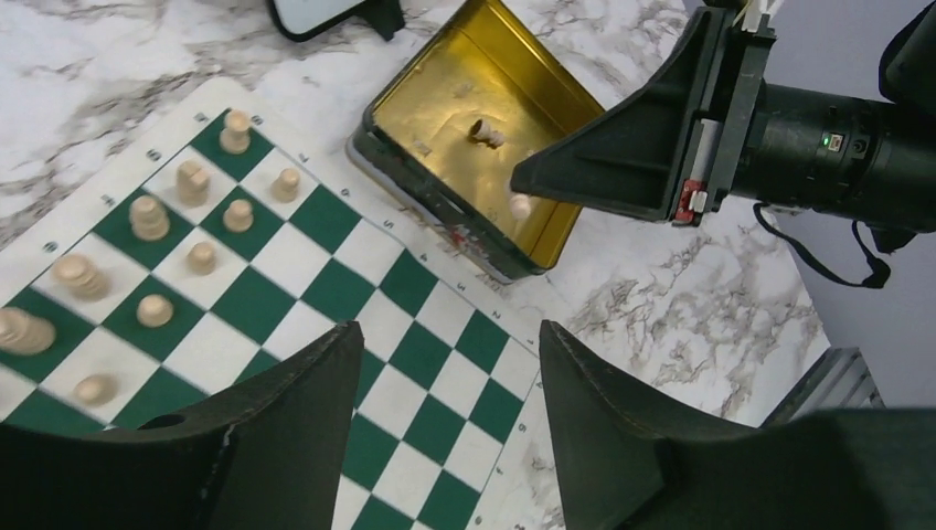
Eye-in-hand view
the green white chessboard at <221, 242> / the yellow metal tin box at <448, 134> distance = 19.0 centimeters
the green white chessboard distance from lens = 29.2 centimeters
